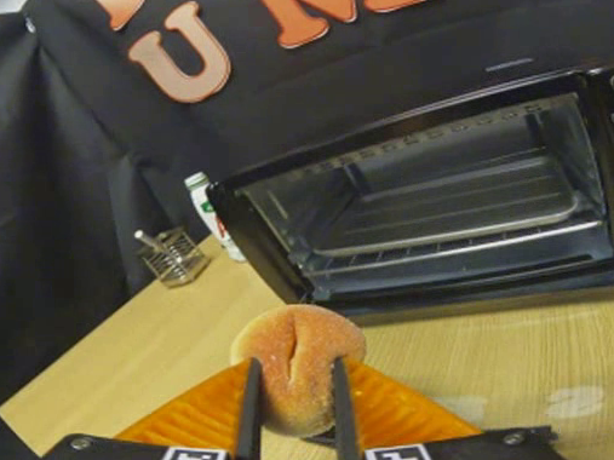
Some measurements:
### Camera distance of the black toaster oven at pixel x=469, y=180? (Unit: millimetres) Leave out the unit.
407

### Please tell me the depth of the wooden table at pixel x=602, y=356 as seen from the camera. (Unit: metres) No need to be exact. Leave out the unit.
0.19

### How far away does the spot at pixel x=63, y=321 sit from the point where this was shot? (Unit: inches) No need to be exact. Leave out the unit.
41

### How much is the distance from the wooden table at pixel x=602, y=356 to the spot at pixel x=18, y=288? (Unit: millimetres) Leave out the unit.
1289

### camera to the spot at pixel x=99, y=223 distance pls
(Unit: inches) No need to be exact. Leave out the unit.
46

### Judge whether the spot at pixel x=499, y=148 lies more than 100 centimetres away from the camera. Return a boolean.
false

